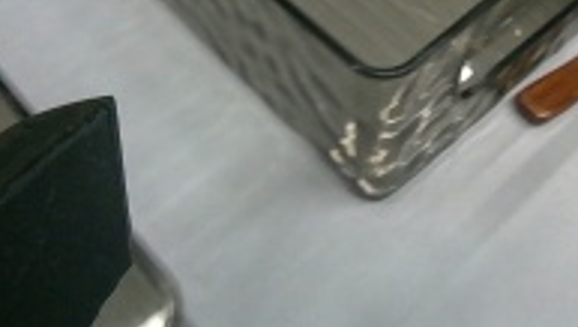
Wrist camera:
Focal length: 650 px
1. Please report the distance between the lens and the surface at (363, 148).
(A) 0.204 metres
(B) 0.425 metres
A
2. Between the surface at (97, 145) and the surface at (259, 214), how much farther out is the latter?
(A) 0.293 metres
(B) 0.149 metres
B
3. From where this photo was taken, how far away is the surface at (187, 208)?
(A) 0.129 metres
(B) 0.236 metres
B
